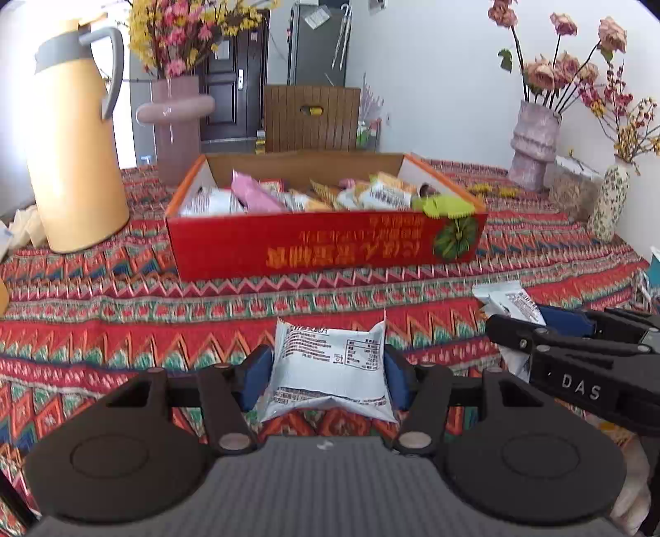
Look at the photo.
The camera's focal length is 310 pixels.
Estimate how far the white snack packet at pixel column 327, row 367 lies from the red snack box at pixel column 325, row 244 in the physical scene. Looks like 6.5 inches.
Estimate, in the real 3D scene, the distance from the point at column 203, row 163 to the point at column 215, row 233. About 8.0 inches, straight-line.
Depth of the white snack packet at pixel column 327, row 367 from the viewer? 5.3 inches from the camera.
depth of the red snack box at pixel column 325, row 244 About 11.1 inches from the camera.
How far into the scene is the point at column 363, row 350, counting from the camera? I'd say 5.5 inches.
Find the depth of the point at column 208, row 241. Depth: 10.1 inches.
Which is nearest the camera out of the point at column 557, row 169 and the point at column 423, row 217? The point at column 423, row 217 is closer.
